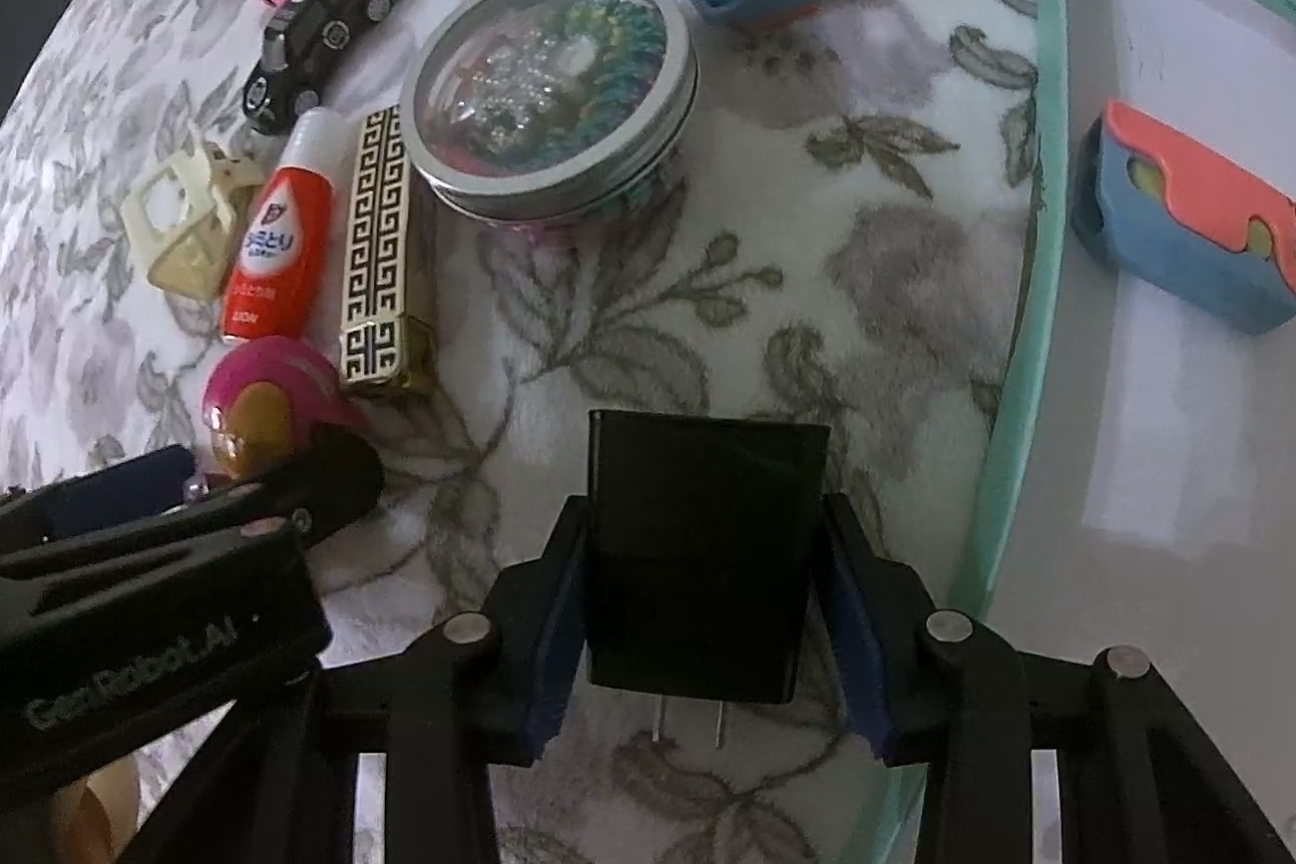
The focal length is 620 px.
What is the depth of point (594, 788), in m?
0.11
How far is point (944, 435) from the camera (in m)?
0.12
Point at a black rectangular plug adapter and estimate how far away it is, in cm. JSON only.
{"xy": [703, 510], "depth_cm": 10.0}
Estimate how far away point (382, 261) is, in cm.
13.5
